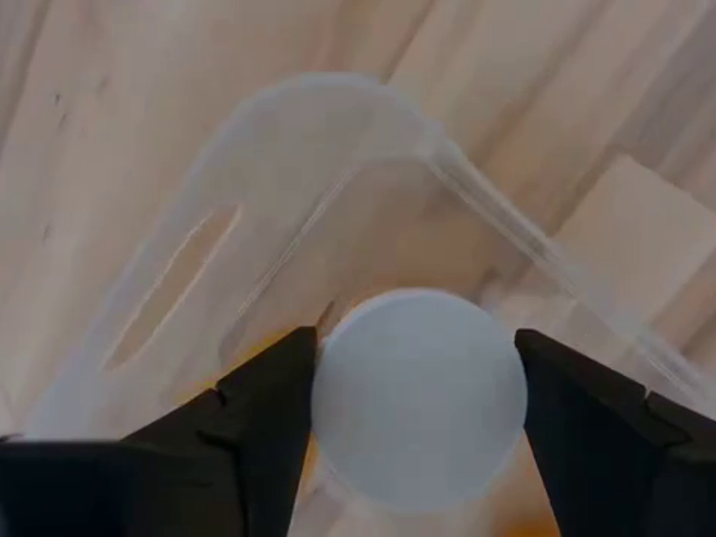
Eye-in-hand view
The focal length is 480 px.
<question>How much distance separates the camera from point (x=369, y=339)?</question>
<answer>9.0 centimetres</answer>
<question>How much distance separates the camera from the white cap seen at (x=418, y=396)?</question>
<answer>9.0 centimetres</answer>
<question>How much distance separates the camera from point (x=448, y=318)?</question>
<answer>9.0 centimetres</answer>
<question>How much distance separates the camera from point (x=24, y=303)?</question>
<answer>19.1 centimetres</answer>
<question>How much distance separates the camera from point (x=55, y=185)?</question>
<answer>17.6 centimetres</answer>
